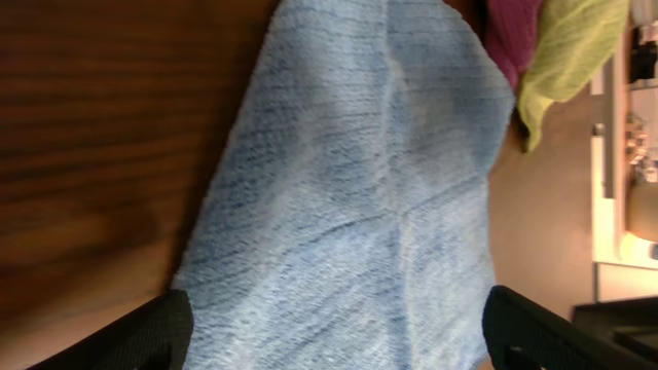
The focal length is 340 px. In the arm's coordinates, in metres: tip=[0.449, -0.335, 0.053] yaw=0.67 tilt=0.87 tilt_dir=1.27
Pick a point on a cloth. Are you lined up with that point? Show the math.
Cloth: pixel (334, 275)
Going straight down, the gripper lands at: (232, 266)
Offset right in the image ~ 0.059 m
Offset up in the image ~ -0.015 m
Image right, in the arm's axes = (cos(yaw), sin(yaw)) = (cos(0.67), sin(0.67)) = (0.784, 0.621)
Image up, in the arm's axes = (-sin(yaw), cos(yaw)) = (-0.621, 0.784)
Move = offset right * image right + offset up * image up = 0.059 * (0.784, 0.621) + (-0.015) * (-0.621, 0.784) = (0.056, 0.025) m
New position = tip + move = (0.449, -0.335) + (0.056, 0.025) = (0.505, -0.310) m
Length of the move = sqrt(0.056**2 + 0.025**2) = 0.061 m
Lined up (within 0.02 m)? 0.061 >= 0.02, so no
